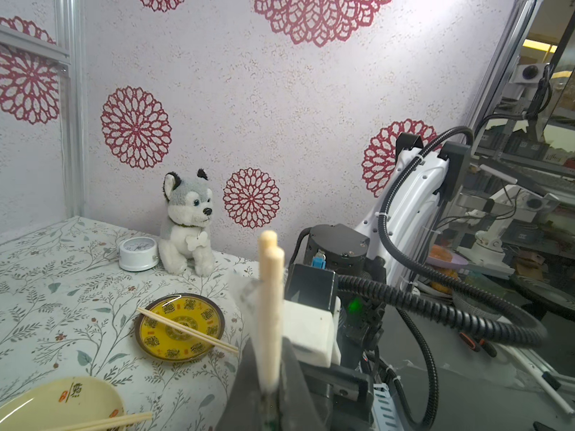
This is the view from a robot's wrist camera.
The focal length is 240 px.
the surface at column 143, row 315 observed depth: 16.9 in
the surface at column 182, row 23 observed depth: 23.3 in
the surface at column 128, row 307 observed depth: 17.7 in
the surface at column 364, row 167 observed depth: 26.3 in
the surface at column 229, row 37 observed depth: 23.5 in
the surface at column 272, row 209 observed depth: 28.3 in
